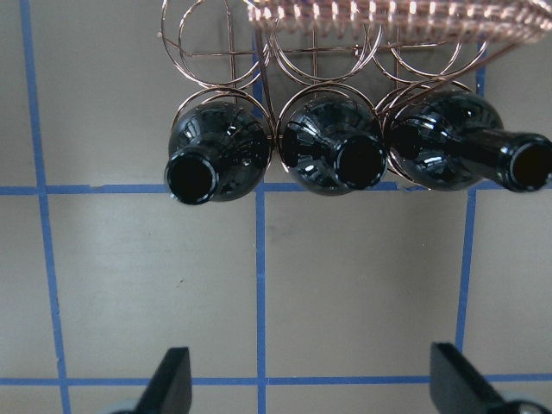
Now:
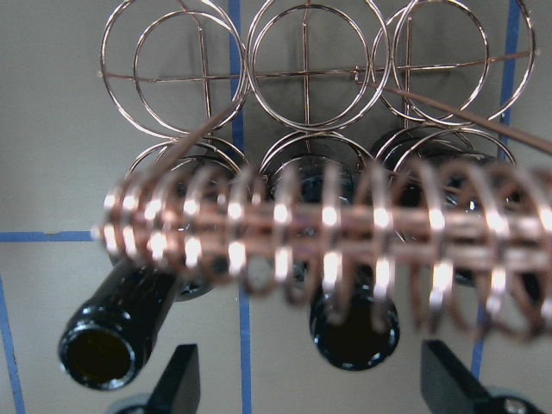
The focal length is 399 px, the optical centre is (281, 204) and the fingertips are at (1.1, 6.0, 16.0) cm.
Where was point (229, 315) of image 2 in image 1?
[247, 260]
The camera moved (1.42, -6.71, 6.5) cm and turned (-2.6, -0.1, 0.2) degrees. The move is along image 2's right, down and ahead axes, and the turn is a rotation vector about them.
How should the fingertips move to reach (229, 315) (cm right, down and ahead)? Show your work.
Same point in image 1: (247, 260)
Lens distortion: small
Corrected for the turn = (247, 260) rotated by (2.6, 0.1, -0.2) degrees = (248, 242)
Parallax in y = 242 − 315 = -73 px
Pixels from centre = 242 − 204 = 38 px
Depth = (focal length × move down − pixels from centre × move ahead) ÷ parallax = (399 × (-6.71) − 38 × 6.5) ÷ (-73) = (-2677.29 − 247) ÷ (-73) = -2924.29 ÷ (-73) = 40.1 cm
Right of the camera = (x − centre x) × depth ÷ focal length = (229 − 281) × 40.1 ÷ 399 = -5.2 cm
Down from the camera = (y − centre y) × depth ÷ focal length = (315 − 204) × 40.1 ÷ 399 = 11.2 cm
Offset = (right, down, depth) − fingertips = (-5.2, 11.2, 40.1) − (1.1, 6.0, 16.0) = (-6.3, 5.2, 24.1) cm
Between the fingers? no
